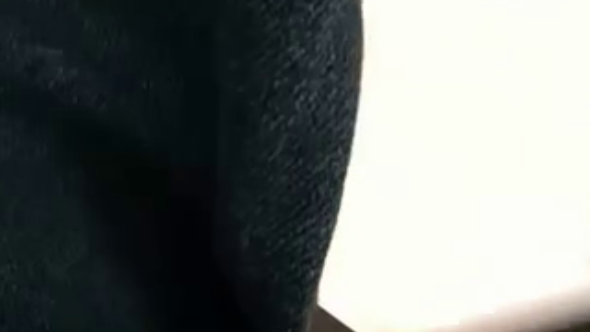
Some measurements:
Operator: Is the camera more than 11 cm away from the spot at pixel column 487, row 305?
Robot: yep
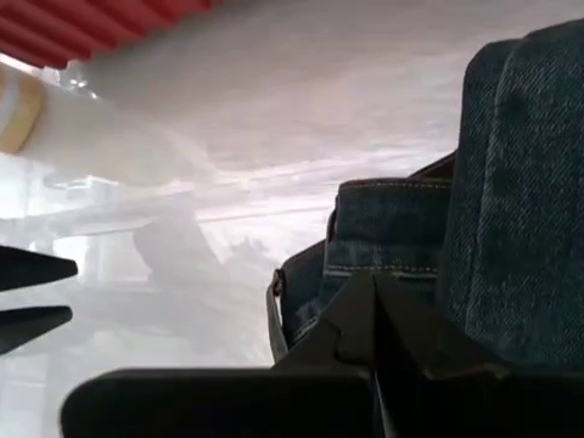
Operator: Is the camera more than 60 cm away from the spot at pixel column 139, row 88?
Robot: nope
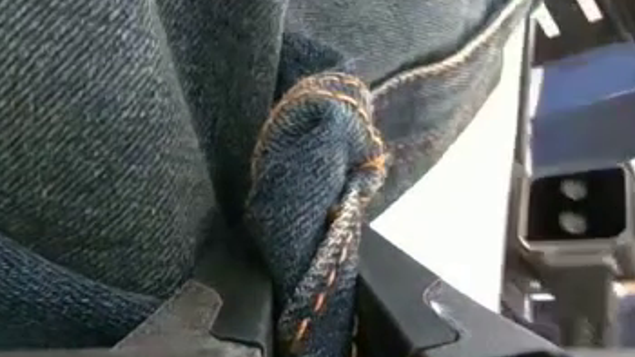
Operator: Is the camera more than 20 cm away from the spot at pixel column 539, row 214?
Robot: yep
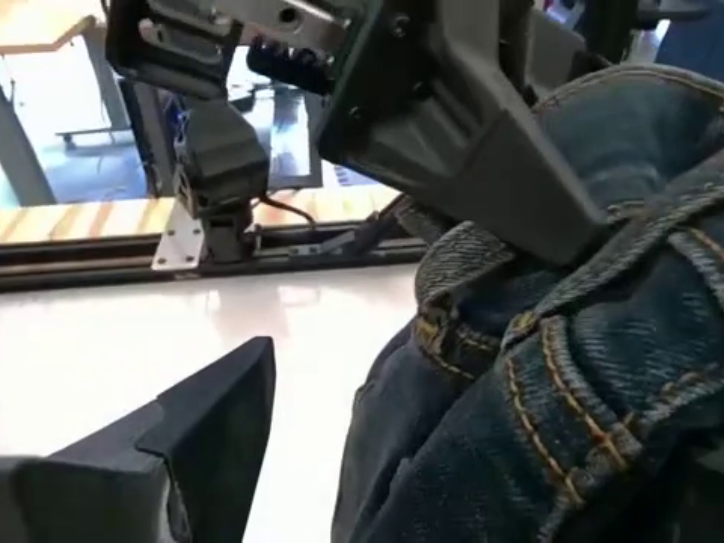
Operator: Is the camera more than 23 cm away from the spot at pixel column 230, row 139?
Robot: yep
